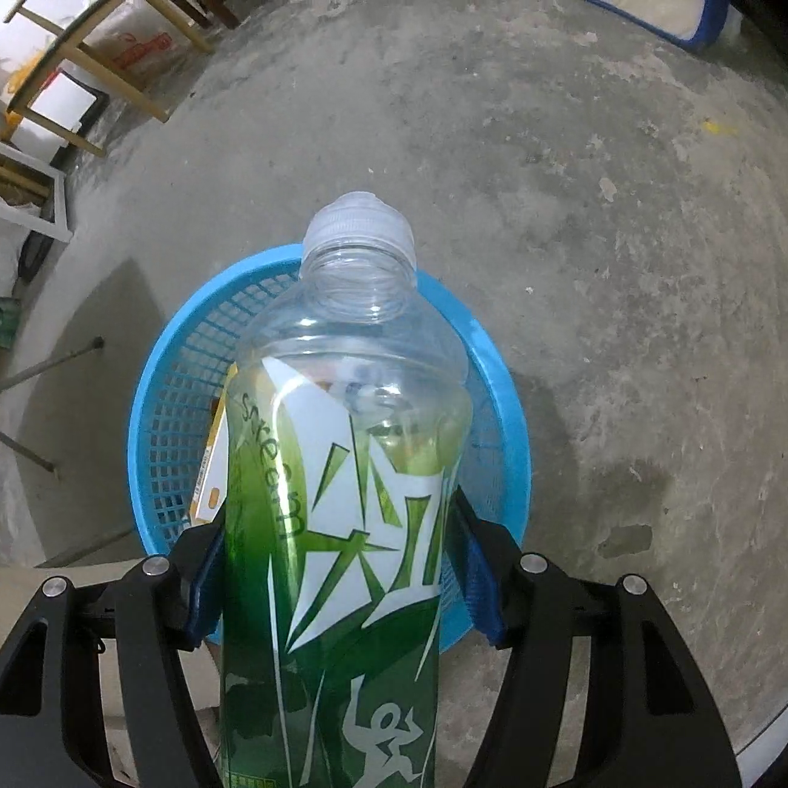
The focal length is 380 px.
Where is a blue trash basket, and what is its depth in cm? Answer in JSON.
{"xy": [182, 379], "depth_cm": 24.5}
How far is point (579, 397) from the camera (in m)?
0.302
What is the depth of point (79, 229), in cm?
78.4
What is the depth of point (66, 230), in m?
0.790
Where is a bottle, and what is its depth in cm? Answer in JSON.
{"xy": [347, 400], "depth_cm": 8.5}
